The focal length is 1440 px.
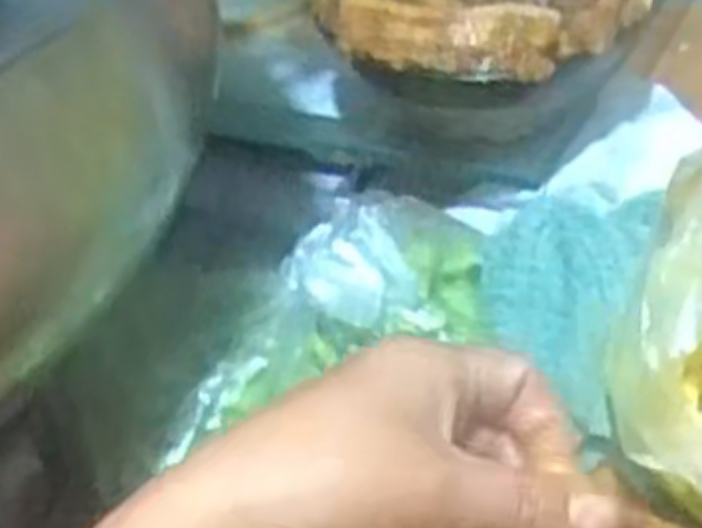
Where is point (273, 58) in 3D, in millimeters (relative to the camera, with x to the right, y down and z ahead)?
(-34, -91, 663)

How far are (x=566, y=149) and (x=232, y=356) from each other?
0.634 feet

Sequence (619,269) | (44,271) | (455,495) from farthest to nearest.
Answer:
1. (619,269)
2. (44,271)
3. (455,495)

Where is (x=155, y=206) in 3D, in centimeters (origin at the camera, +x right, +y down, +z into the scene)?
(-5.7, -1.6, 43.2)

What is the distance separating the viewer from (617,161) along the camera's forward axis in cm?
58.9

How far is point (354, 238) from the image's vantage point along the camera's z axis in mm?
504

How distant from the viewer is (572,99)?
61.3cm

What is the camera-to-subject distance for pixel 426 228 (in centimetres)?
56.2

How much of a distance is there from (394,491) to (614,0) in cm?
26.3

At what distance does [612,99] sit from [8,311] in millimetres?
305

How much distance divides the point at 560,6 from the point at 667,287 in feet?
0.45

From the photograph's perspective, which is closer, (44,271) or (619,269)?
(44,271)

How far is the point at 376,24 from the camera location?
1.801ft

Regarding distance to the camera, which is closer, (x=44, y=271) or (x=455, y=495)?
(x=455, y=495)

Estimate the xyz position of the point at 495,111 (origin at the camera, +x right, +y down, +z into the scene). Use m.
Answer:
(0.058, -0.061, 0.584)

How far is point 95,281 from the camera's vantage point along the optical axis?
418 millimetres

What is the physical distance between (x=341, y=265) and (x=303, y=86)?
182mm

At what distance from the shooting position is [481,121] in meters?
0.59

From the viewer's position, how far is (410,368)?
0.37 metres

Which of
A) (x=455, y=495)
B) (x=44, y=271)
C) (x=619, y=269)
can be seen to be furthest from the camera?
(x=619, y=269)

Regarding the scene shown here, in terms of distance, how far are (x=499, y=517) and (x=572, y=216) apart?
199 mm

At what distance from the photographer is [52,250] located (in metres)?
0.41
